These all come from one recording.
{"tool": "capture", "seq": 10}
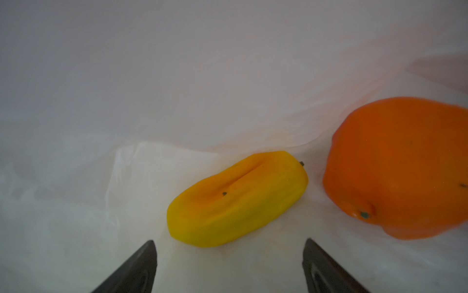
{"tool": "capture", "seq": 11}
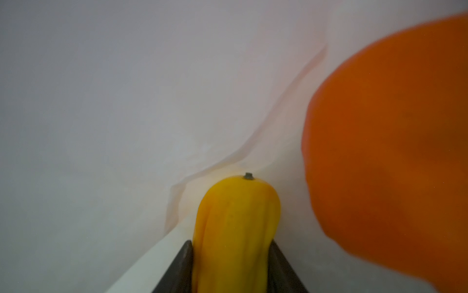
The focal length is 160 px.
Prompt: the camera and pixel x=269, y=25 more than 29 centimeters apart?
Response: no

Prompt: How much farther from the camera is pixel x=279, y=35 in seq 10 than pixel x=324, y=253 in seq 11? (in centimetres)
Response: 19.3 centimeters

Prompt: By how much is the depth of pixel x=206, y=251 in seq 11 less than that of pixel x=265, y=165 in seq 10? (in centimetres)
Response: 5.8 centimeters

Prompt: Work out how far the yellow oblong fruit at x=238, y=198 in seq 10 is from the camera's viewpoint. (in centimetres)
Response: 13.0 centimeters

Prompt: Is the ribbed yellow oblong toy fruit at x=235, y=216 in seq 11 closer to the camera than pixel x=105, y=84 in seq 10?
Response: yes

